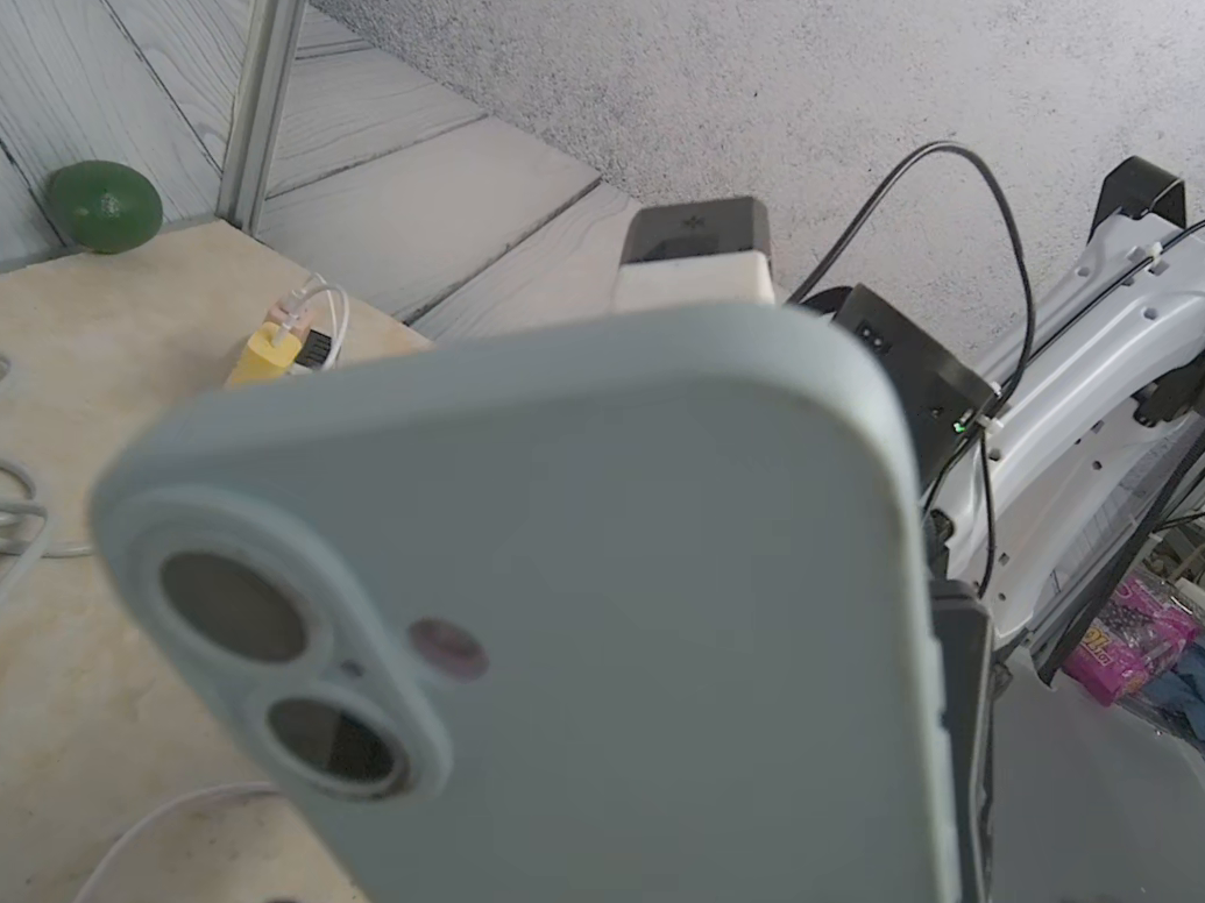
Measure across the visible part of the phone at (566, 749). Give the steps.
True span ≈ 6.8 cm
Opposite edges: (283, 785), (943, 702)
Apparent span = √((943 - 283)² + (785 - 702)²) = 665 px
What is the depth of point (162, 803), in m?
0.340
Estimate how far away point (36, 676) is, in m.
0.354
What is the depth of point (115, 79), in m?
0.628
